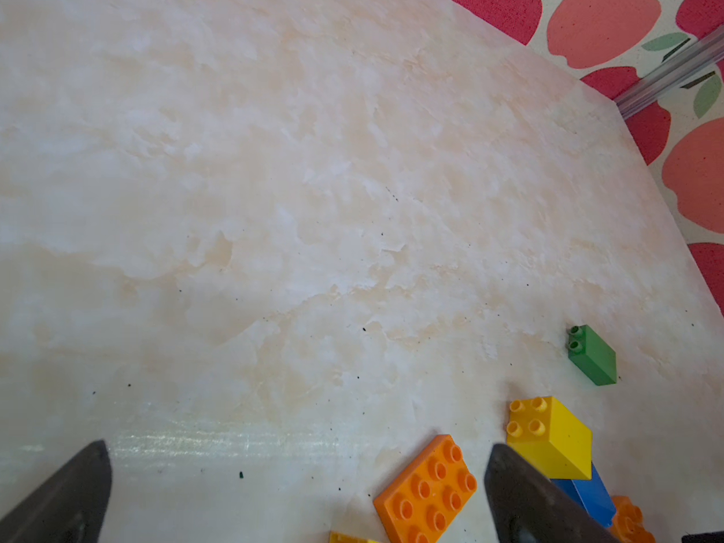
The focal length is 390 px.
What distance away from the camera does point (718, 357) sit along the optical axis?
0.580m

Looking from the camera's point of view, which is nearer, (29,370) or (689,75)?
(29,370)

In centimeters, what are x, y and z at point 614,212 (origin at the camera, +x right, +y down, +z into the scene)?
(33.0, -7.7, 58.0)

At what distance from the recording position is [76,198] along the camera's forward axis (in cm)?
17.4

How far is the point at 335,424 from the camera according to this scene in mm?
222

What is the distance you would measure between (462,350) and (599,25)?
0.665 meters

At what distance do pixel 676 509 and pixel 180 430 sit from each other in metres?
0.422

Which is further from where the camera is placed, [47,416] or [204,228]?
[204,228]

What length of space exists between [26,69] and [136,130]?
0.206 ft

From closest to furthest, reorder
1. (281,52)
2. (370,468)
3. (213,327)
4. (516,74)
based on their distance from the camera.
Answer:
(213,327), (370,468), (281,52), (516,74)

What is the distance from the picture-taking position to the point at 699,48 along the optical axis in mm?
749

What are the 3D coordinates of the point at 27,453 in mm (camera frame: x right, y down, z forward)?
(-130, 66, 136)

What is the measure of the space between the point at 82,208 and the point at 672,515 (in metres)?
0.492

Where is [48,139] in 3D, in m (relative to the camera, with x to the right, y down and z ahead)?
(-0.163, -0.065, 0.174)

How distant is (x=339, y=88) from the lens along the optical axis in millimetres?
333

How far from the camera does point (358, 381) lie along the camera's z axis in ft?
0.790

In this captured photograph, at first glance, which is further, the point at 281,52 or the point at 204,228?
the point at 281,52

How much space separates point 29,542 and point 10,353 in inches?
4.62

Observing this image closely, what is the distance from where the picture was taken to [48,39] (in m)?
0.190

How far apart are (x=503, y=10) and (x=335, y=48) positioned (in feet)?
1.378

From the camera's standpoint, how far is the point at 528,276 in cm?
39.6

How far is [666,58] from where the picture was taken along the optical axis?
776 mm

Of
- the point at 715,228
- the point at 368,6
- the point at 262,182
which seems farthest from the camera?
the point at 715,228
